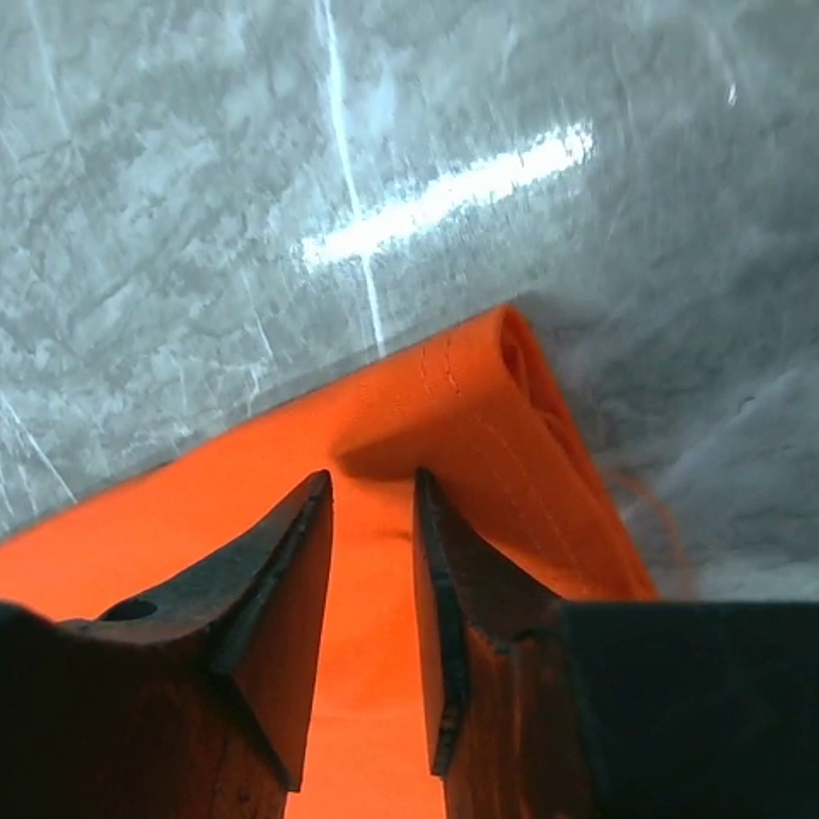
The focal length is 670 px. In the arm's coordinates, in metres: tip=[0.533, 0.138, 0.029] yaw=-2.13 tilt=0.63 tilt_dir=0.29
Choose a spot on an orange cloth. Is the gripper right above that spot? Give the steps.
Orange cloth: at (470, 408)
Spot straight below the gripper: (375, 484)
Gap right in the image ~ 0.023 m
Gap up in the image ~ 0.026 m
Image right, in the arm's axes = (cos(yaw), sin(yaw)) = (cos(-2.13), sin(-2.13)) = (-0.531, -0.848)
Image up, in the arm's axes = (-sin(yaw), cos(yaw)) = (0.848, -0.531)
Move = gap right * image right + gap up * image up = 0.023 * (-0.531, -0.848) + 0.026 * (0.848, -0.531) = (0.010, -0.033) m
New position = tip + move = (0.533, 0.138) + (0.010, -0.033) = (0.543, 0.105) m
Distance to move = sqrt(0.010**2 + (-0.033)**2) = 0.034 m
Lined up (within 0.02 m)? 0.034 >= 0.02, so no
